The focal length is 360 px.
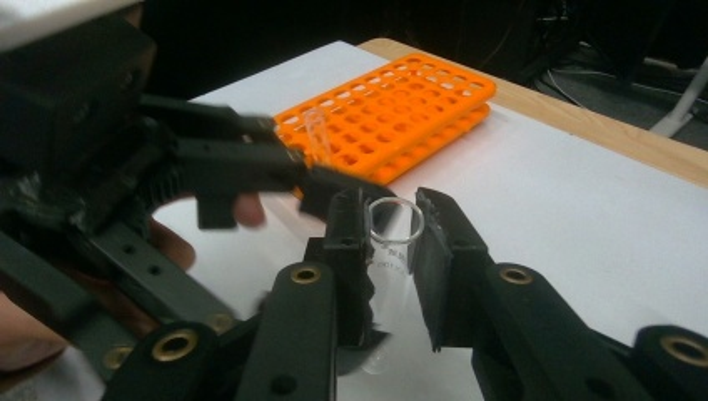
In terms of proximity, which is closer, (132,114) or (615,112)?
(132,114)

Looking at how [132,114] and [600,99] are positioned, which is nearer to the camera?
[132,114]

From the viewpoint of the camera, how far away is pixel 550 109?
18.12 inches

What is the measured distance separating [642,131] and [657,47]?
171.7cm

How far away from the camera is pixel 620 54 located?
144.3 centimetres

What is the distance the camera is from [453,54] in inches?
63.63

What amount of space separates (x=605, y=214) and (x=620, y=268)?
0.056 meters

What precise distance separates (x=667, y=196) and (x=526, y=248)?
147 mm

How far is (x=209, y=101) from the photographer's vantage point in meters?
0.494

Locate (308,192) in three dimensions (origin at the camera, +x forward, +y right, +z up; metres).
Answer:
(0.150, -0.019, 0.003)

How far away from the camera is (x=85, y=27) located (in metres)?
0.106

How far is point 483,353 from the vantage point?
0.233ft

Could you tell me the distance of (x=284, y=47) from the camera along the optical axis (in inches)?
47.32

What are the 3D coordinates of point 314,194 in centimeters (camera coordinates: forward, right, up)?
(15.0, -1.6, 0.2)

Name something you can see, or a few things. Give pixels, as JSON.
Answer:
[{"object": "clear glass test tube", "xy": [389, 251]}]

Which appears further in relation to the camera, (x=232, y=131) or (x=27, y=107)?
(x=232, y=131)

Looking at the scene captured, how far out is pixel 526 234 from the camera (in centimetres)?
29.8

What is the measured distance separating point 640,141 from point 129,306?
0.499m
